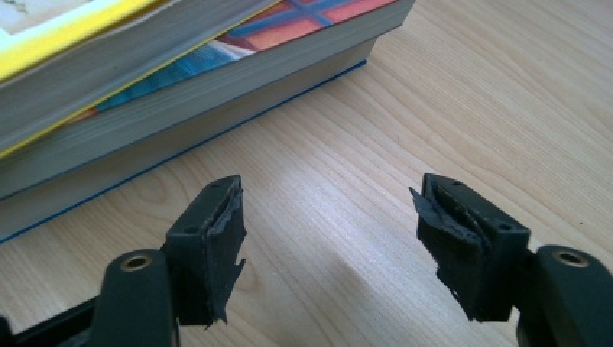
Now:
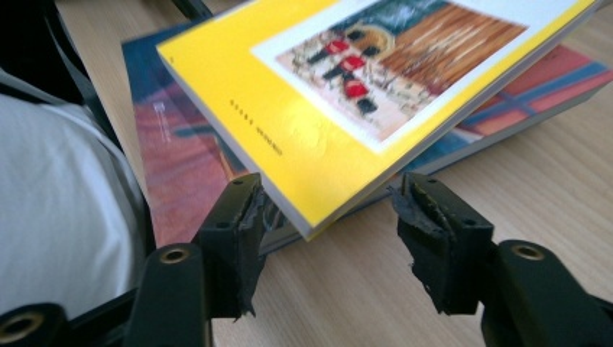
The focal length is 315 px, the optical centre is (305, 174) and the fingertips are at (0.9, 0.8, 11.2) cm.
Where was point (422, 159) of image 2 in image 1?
[151, 83]
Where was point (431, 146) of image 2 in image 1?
[170, 65]
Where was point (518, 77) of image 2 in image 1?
out of view
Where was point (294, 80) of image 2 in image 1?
out of view
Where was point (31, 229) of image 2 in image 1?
out of view
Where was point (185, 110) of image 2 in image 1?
out of view
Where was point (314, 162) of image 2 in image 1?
out of view
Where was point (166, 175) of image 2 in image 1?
out of view
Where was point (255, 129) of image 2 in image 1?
out of view
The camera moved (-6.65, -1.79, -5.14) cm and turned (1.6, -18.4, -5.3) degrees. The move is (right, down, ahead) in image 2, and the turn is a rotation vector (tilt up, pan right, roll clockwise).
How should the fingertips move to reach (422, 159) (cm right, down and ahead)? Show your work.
Same point in image 1: (151, 83)
Lens distortion: small
With the camera's turn undone = (151, 83) rotated by (-1.6, 18.4, 5.3) degrees = (271, 92)
Shift in x = 271 - 422 = -151 px
Pixels from centre = 271 - 305 = -34 px
Depth = (focal length · move right - pixels from centre · move ahead) / shift = (315 · (-6.65) - (-34) · (-5.14)) / (-151) = (-2094.75 - 174.76) / (-151) = -2269.51 / (-151) = 15.0 cm
Right of the camera = (x - centre x) · depth / focal length = (422 - 305) · 15.0 / 315 = 5.6 cm
Down from the camera = (y - centre y) · depth / focal length = (159 - 174) · 15.0 / 315 = -0.7 cm
From the fingertips = (right, down, depth) - fingertips = (5.6, -0.7, 15.0) - (0.9, 0.8, 11.2) = (4.7, -1.5, 3.8) cm
Would closing now pinch that exact spot? no
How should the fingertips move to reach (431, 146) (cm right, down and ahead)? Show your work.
Same point in image 1: (170, 65)
Lens distortion: small
With the camera's turn undone = (170, 65) rotated by (-1.6, 18.4, 5.3) degrees = (288, 76)
Shift in x = 288 - 431 = -143 px
Pixels from centre = 288 - 305 = -17 px
Depth = (focal length · move right - pixels from centre · move ahead) / shift = (315 · (-6.65) - (-17) · (-5.14)) / (-143) = (-2094.75 - 87.38) / (-143) = -2182.13 / (-143) = 15.3 cm
Right of the camera = (x - centre x) · depth / focal length = (431 - 305) · 15.3 / 315 = 6.1 cm
Down from the camera = (y - centre y) · depth / focal length = (146 - 174) · 15.3 / 315 = -1.4 cm
From the fingertips = (right, down, depth) - fingertips = (6.1, -1.4, 15.3) - (0.9, 0.8, 11.2) = (5.2, -2.2, 4.1) cm
Would closing now pinch that exact spot? no
